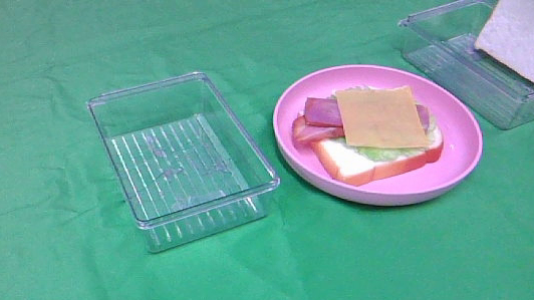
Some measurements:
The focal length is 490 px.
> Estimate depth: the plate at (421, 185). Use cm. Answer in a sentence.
The plate at (421, 185) sits 49.6 centimetres from the camera.
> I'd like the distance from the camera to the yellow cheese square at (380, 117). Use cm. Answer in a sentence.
The camera sees the yellow cheese square at (380, 117) at a depth of 52.0 centimetres.
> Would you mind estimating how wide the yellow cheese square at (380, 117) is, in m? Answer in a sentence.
To grasp the yellow cheese square at (380, 117), the gripper must open about 0.079 metres.
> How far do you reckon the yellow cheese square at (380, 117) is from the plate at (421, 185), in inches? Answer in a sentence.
The yellow cheese square at (380, 117) and the plate at (421, 185) are 3.2 inches apart.
